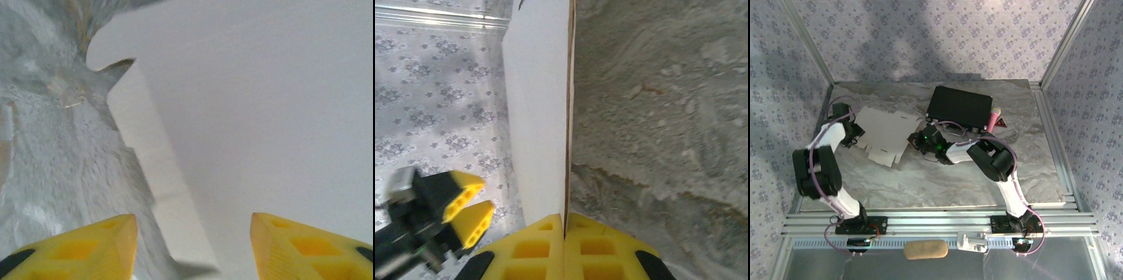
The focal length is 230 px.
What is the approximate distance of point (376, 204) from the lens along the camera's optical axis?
45.0 cm

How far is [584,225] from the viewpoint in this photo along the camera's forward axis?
80 mm

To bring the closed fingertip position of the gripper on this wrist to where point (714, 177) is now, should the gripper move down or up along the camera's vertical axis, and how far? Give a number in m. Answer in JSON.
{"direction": "up", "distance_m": 0.021}

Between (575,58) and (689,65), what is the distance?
3.80 inches

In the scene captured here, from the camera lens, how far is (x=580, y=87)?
169 millimetres

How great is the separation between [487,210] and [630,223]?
235 millimetres

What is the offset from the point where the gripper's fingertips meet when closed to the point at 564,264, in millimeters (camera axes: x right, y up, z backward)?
(-1, 4, 36)

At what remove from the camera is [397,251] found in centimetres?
22.6

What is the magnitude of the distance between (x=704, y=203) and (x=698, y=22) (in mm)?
70

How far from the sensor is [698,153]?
0.09 metres

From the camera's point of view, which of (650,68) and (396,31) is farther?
(396,31)

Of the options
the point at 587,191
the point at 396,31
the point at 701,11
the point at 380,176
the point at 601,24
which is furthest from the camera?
the point at 396,31

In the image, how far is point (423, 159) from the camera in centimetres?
49.2

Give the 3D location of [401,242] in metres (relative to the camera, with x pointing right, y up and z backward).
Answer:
(-0.156, -0.100, -0.219)

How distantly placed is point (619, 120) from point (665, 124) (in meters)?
0.03

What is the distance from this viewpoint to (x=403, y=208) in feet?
0.78

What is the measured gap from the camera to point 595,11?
0.14 metres

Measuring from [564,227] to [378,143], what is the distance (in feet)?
1.78

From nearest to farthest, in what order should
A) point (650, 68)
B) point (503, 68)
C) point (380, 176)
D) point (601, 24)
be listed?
1. point (650, 68)
2. point (601, 24)
3. point (503, 68)
4. point (380, 176)

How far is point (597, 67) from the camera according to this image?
0.478 ft

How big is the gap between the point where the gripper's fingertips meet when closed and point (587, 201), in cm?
8.7

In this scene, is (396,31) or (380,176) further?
(396,31)

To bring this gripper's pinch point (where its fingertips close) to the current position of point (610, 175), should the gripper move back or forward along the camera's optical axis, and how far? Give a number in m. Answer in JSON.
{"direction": "forward", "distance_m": 0.053}

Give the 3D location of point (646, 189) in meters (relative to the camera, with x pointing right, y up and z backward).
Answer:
(0.044, -0.026, -0.118)

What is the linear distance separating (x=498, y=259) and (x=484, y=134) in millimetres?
521

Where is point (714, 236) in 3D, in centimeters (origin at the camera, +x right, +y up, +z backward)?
(5.9, -3.7, -8.7)

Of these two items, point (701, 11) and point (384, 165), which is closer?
point (701, 11)
